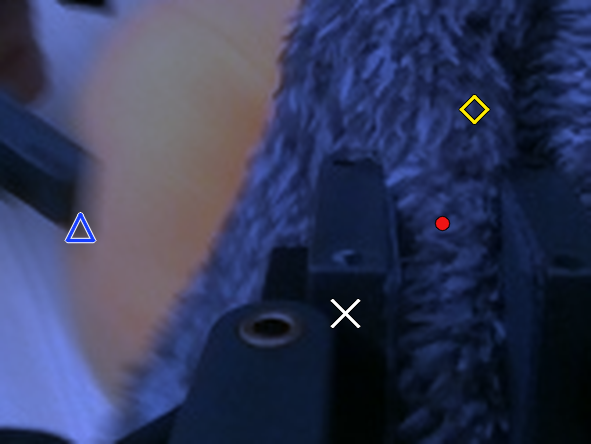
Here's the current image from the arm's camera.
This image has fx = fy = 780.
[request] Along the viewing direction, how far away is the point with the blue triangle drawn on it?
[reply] Maybe 15.8 centimeters.
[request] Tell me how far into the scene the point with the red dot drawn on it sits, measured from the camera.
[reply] 8.4 centimeters.
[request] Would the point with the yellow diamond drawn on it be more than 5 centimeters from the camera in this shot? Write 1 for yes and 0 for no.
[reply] 1
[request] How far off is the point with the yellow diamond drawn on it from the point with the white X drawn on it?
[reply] Around 3.0 centimeters.
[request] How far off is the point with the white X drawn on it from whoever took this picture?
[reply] Close to 7.2 centimeters.
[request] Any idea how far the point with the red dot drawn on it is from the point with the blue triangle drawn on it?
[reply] Straight line: 9.4 centimeters.
